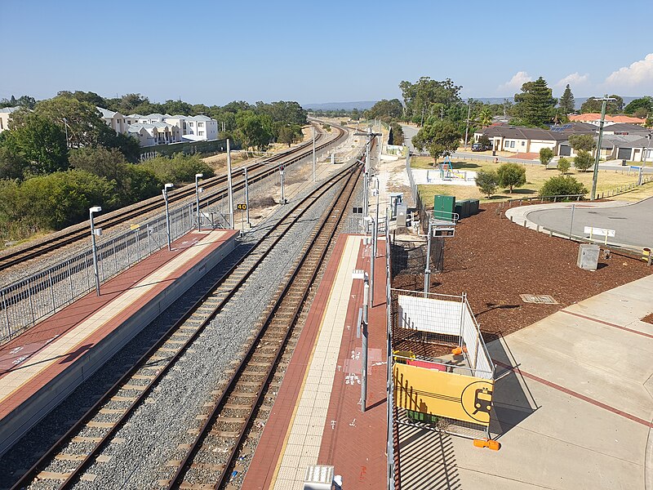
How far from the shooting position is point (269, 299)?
54.9 feet

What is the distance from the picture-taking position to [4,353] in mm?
11875

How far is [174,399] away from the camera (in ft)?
35.8

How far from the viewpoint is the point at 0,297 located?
15367 millimetres

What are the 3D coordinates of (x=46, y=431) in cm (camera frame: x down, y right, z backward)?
(362, -542, -981)

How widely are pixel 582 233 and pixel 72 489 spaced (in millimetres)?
25201

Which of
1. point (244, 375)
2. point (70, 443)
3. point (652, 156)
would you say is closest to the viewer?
point (70, 443)

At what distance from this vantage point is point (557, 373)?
1251 cm

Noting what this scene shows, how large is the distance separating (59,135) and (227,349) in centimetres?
4456

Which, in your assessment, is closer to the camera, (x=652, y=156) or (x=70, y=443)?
(x=70, y=443)

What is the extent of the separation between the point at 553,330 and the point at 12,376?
14.0 meters

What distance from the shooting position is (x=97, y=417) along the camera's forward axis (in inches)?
404

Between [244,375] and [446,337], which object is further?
[446,337]

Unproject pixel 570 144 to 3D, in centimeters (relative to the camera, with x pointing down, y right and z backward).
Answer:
(-1309, 3189, -6619)

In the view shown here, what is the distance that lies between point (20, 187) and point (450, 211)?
24.5m

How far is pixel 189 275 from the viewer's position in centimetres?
1791

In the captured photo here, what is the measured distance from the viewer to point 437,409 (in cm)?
1025

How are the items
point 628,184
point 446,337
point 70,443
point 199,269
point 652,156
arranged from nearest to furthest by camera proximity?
point 70,443
point 446,337
point 199,269
point 628,184
point 652,156

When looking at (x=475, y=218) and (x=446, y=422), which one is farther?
(x=475, y=218)

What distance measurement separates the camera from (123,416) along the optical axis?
10.1m

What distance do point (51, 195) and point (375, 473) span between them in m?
26.8

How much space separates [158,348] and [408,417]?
22.1ft

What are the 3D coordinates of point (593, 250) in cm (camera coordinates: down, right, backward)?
(21, 1067, -2025)
